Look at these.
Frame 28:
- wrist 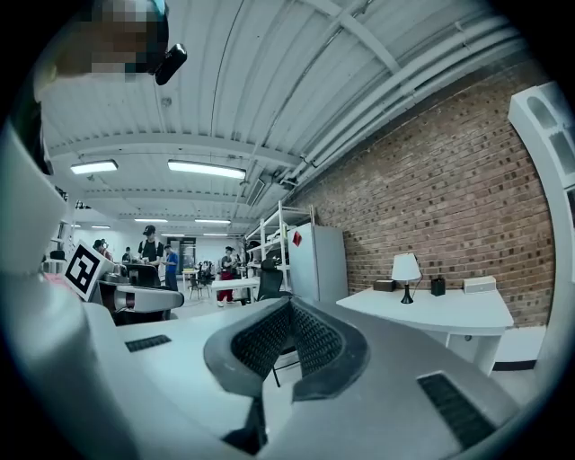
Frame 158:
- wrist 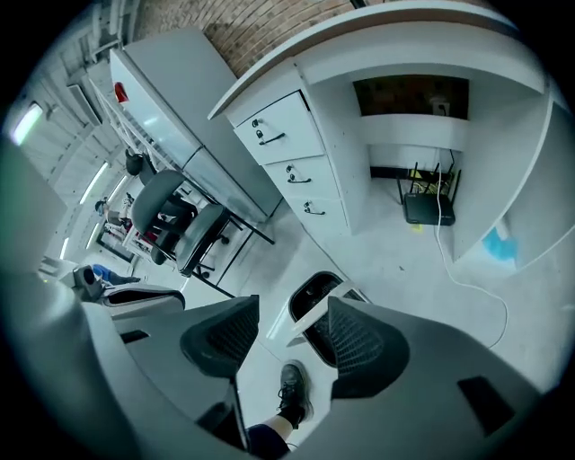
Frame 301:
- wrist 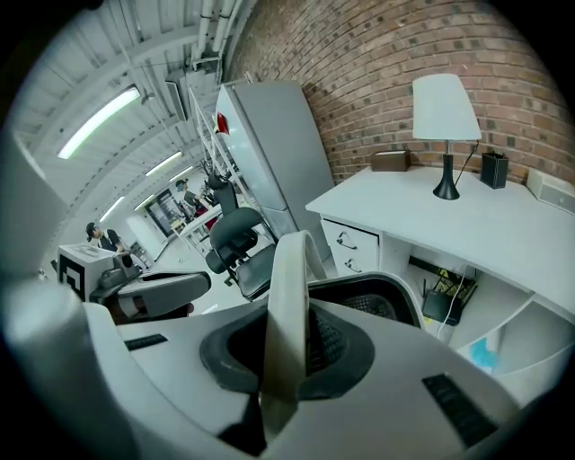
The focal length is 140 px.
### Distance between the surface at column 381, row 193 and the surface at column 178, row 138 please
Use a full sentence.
The Euclidean distance from the surface at column 381, row 193 to the surface at column 178, row 138 measures 4.58m.

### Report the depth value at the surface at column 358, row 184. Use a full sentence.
The distance between the lens and the surface at column 358, row 184 is 0.63m.

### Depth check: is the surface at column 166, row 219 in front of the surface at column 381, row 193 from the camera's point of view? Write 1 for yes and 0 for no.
0

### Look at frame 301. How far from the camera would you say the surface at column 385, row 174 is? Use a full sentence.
The camera is separated from the surface at column 385, row 174 by 0.60m.

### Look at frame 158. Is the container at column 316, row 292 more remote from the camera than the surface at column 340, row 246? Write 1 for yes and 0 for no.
0

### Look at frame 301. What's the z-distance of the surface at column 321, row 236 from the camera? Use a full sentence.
The surface at column 321, row 236 has a depth from the camera of 1.18m.

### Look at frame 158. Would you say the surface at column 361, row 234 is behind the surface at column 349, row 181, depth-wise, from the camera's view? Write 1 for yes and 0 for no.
1

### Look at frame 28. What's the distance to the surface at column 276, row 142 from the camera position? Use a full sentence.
The image puts the surface at column 276, row 142 at a depth of 1.92m.

